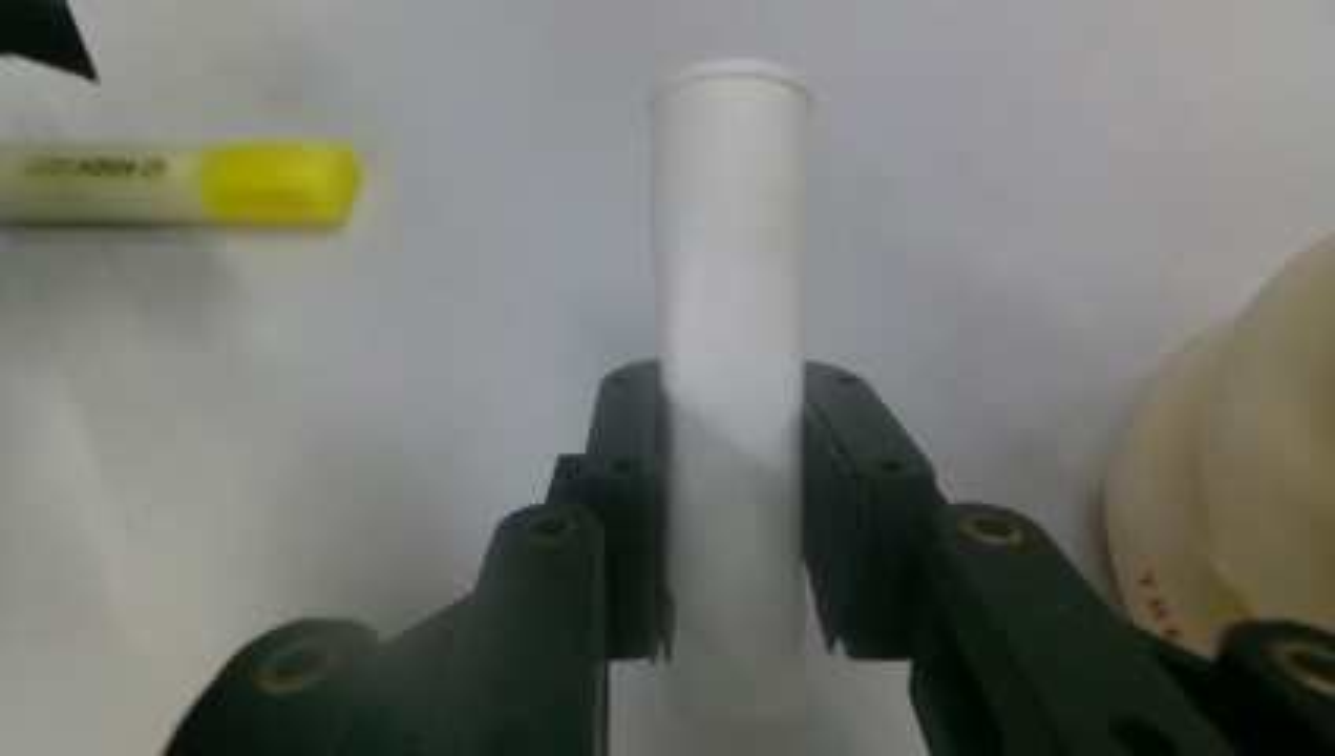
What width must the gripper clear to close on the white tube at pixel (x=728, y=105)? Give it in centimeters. 1.6
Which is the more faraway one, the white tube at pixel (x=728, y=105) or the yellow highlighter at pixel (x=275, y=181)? yellow highlighter
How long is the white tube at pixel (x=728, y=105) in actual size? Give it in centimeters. 8.2
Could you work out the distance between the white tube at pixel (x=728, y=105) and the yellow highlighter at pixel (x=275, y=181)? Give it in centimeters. 16.4
